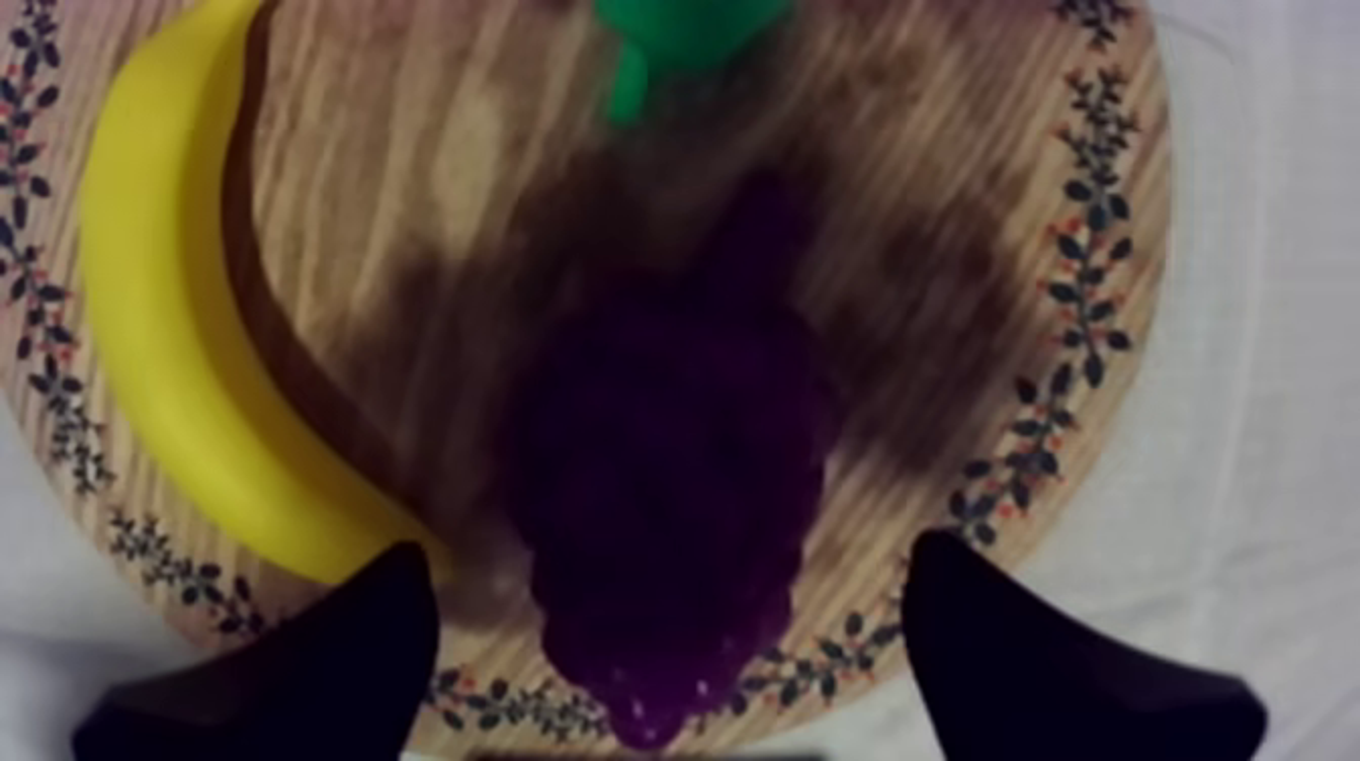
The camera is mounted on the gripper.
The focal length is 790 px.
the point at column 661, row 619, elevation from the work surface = 1.7 inches
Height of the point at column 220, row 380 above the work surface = 1.1 inches
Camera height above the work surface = 6.5 inches
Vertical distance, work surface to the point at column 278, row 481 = 1.2 inches
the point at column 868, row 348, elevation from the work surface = 0.0 inches
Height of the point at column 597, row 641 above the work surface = 1.6 inches
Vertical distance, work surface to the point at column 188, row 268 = 1.0 inches
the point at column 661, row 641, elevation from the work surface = 1.7 inches
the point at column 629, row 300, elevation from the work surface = 1.2 inches
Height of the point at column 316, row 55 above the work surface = 0.0 inches
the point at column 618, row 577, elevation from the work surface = 1.7 inches
